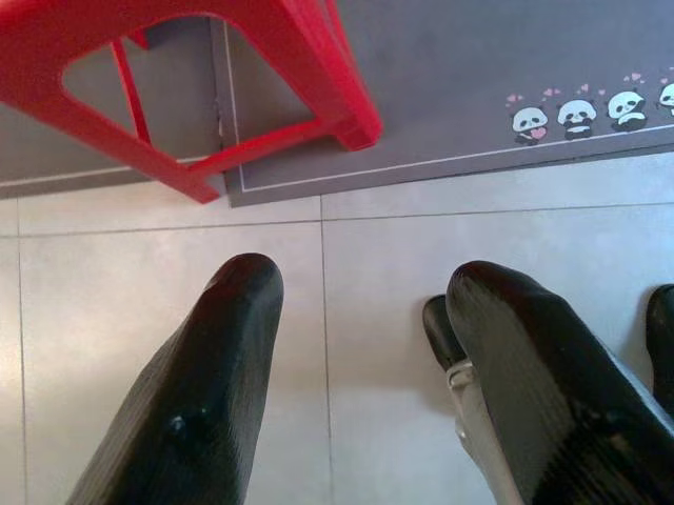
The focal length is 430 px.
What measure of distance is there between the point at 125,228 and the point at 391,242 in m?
0.462

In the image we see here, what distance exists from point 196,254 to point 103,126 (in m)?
0.315

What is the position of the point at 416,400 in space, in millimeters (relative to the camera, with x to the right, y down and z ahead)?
(118, 230, 660)

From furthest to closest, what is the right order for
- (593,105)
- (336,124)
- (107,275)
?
(107,275) → (593,105) → (336,124)

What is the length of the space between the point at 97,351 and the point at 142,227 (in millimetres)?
240

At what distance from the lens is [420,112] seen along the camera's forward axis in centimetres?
65.7

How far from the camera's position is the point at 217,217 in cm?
72.0

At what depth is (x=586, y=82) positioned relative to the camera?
2.023ft

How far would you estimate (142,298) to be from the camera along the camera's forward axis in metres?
0.745

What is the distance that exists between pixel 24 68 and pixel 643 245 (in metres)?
0.741

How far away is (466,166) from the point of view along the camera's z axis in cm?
64.7

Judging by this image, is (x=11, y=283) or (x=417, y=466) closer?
(x=417, y=466)

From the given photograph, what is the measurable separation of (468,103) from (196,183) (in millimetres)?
425

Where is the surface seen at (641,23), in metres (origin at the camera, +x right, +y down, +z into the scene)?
(0.427, -0.322, 0.605)

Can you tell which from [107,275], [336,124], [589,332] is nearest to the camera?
[589,332]

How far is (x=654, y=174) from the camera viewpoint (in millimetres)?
607

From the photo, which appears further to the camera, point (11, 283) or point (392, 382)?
point (11, 283)

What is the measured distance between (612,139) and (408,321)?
1.300 ft

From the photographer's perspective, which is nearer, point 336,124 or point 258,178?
point 336,124

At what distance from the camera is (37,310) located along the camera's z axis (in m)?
0.782

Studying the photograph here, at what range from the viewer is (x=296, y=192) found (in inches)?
27.38

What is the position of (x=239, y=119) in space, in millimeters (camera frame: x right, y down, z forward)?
(-167, -219, 713)

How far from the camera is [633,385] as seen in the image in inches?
2.42
